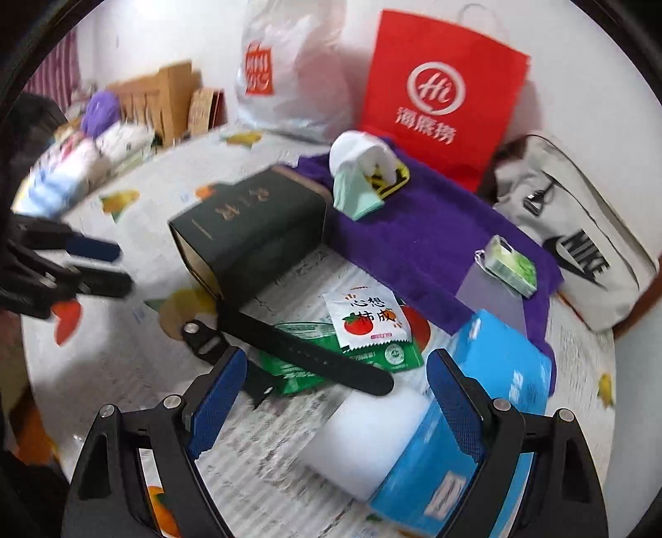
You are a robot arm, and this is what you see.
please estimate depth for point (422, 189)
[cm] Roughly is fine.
Looks like 35 centimetres.
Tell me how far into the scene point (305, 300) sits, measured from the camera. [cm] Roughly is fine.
22 centimetres or so.
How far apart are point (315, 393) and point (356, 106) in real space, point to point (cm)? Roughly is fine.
About 46 centimetres, straight-line.
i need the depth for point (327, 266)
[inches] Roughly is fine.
Roughly 9 inches from the viewpoint.
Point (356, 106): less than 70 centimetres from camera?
Yes.
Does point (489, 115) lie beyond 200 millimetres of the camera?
Yes.
